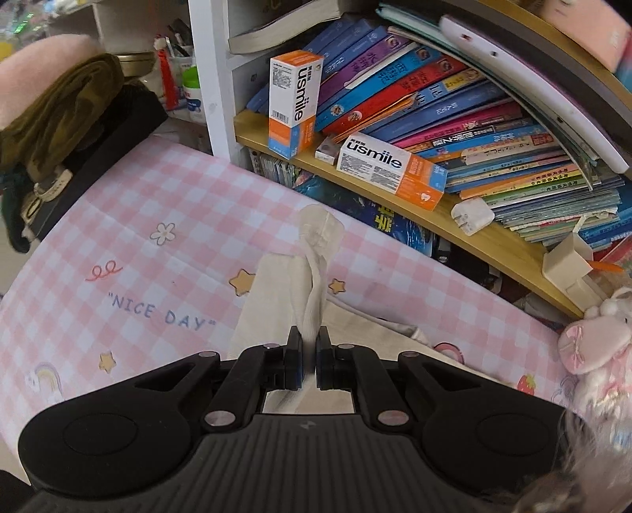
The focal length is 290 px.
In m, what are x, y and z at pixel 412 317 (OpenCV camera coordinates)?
(0.129, 0.065, 0.333)

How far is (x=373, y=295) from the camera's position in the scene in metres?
0.34

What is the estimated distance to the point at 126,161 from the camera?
1.436 feet

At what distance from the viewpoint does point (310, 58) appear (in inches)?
11.15

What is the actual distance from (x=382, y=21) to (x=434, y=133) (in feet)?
0.52

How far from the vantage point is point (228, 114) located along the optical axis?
0.37 metres

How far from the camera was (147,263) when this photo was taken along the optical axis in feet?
1.13

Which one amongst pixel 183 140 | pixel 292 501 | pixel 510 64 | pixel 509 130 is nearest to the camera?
pixel 292 501

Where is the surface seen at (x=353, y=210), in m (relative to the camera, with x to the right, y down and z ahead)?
(0.078, -0.084, 0.466)

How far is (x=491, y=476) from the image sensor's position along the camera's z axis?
3.3 cm

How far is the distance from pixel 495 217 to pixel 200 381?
428 mm

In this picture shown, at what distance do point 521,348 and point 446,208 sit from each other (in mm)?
228

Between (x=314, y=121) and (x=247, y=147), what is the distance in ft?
0.44

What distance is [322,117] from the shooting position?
0.39 metres

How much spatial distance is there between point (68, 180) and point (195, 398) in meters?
0.51

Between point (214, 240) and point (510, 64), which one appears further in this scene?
point (214, 240)

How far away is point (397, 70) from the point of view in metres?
0.28

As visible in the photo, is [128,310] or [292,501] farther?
[128,310]

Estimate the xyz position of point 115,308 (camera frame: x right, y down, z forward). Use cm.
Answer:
(-23.6, 5.7, 31.0)

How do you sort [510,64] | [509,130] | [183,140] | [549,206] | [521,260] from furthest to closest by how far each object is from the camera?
[183,140] > [521,260] > [549,206] > [509,130] > [510,64]

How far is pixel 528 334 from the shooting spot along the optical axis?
0.33 m

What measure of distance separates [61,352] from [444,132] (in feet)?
1.85

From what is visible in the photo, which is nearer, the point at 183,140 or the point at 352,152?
the point at 352,152
